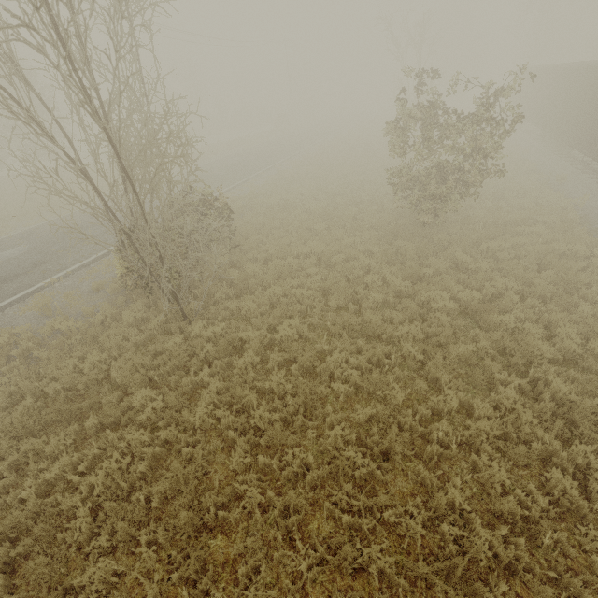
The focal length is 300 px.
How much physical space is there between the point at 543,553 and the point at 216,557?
4.74 meters

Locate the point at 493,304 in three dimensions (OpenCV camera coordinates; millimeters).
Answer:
(5584, 147, 8570)

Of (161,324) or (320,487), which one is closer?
(320,487)

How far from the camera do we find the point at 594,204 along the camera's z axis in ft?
43.4

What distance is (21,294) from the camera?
10594mm

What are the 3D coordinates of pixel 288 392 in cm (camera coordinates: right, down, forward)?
(-24, 206, 656)

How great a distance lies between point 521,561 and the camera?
13.3 feet

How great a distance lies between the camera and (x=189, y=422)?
6.09 meters

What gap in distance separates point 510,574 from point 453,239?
32.9 ft

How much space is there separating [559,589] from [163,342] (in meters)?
8.60

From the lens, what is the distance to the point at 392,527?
15.3 ft

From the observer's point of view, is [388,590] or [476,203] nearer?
[388,590]

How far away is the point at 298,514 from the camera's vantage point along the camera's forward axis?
489cm

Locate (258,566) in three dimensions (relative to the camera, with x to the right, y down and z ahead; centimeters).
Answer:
(-59, 389, 434)

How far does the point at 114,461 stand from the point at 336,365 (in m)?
4.66

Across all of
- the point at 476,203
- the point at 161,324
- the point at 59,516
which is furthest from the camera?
the point at 476,203

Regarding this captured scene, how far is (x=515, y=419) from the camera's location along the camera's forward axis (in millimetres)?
5547

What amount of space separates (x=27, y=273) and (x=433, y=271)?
50.4 feet

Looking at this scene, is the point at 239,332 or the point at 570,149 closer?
the point at 239,332

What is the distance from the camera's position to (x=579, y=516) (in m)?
4.59

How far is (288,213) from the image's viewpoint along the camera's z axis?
625 inches

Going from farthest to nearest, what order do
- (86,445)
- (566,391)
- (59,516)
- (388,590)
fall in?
(86,445)
(566,391)
(59,516)
(388,590)

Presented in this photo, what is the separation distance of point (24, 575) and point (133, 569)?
1652 millimetres
